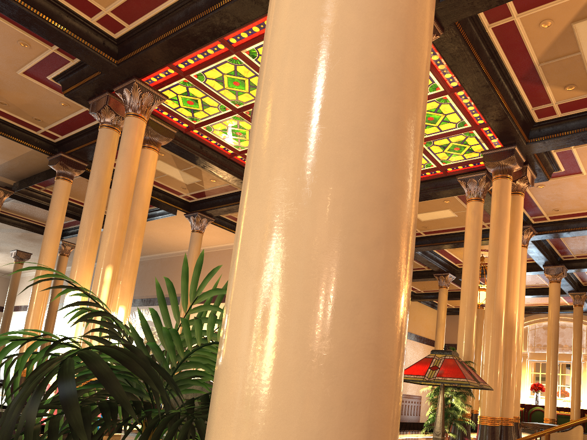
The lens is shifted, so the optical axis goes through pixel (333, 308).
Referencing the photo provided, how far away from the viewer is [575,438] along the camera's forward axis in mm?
11203

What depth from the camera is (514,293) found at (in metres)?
9.69

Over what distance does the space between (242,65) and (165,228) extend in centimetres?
1087

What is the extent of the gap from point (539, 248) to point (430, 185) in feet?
17.5

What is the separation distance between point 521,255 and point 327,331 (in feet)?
44.1

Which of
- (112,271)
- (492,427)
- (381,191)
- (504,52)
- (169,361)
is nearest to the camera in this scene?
(381,191)

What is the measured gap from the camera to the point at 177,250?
68.8 ft

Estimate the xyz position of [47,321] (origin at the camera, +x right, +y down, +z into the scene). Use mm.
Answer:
(-10927, 474, 19088)

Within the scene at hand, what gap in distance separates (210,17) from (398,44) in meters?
7.03

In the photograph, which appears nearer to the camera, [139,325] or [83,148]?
[139,325]

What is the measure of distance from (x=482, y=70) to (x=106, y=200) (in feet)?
21.6

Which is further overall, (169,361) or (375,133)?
(169,361)

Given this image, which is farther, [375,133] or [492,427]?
[492,427]

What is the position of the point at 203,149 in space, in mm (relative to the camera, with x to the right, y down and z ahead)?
(-2913, -3528, 11018)

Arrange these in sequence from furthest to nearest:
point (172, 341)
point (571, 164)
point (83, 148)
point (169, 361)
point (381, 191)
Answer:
point (83, 148) → point (571, 164) → point (169, 361) → point (172, 341) → point (381, 191)

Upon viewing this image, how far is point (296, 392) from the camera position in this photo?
2.51 feet

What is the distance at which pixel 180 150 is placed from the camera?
425 inches

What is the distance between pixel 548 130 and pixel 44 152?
10.9m

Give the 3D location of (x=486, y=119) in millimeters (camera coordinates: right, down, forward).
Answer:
(2576, -3231, 8502)

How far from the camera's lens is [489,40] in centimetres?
706

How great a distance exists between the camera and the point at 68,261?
25.2 m

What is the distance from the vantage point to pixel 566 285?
18.9m

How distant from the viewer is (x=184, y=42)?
7301mm
